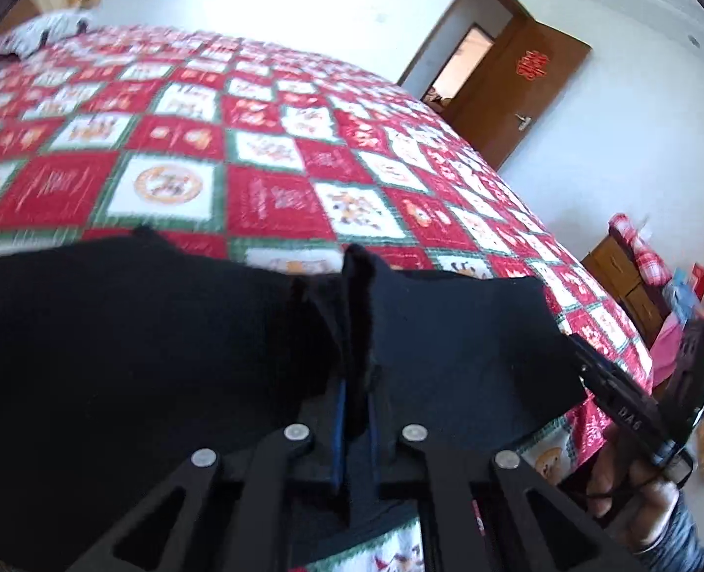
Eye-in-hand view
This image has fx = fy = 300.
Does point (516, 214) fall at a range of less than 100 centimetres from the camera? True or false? true
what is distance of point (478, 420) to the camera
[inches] 6.1 inches
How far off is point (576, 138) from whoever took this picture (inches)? 65.8 inches
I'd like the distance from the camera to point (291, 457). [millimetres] 63 millimetres
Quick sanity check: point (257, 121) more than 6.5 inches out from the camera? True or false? true
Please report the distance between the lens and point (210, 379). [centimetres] 10.8 centimetres
